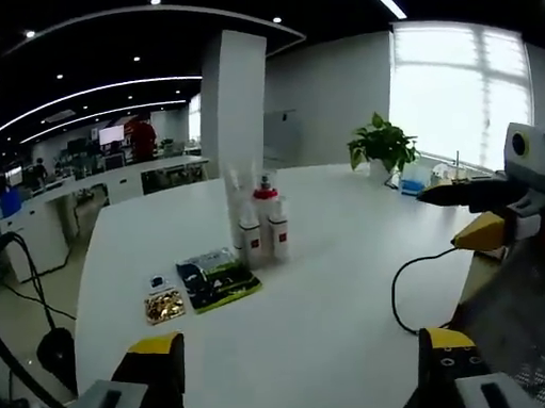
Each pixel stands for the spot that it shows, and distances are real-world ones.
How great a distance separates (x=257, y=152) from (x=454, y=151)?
2.449 m

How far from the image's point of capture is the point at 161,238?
0.520 m

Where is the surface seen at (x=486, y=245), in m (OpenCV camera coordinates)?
(0.160, 0.025, 0.110)

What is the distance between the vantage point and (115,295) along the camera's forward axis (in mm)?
305

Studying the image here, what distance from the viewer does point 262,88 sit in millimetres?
2779

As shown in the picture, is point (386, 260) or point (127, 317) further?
point (386, 260)

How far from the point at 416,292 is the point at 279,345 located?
239mm

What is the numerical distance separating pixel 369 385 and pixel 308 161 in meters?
3.216

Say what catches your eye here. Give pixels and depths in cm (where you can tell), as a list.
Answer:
- green-black packet (218,278): 35.6 cm
- white table (331,313): 27.5 cm
- small gold pack (164,305): 29.4 cm
- black cable (394,290)
- potted plant (382,145): 105.5 cm

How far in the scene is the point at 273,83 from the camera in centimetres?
349.6

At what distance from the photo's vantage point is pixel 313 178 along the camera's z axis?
3.818ft

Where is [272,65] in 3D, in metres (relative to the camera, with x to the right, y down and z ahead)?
(-0.070, -2.454, 3.443)

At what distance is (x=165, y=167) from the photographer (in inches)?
86.32

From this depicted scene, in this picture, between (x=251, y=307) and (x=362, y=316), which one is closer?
(x=362, y=316)

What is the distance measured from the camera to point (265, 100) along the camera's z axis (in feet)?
12.166

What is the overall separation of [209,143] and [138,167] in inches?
39.01

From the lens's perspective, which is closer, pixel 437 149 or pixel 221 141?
pixel 437 149

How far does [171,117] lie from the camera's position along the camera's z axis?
593.7 centimetres
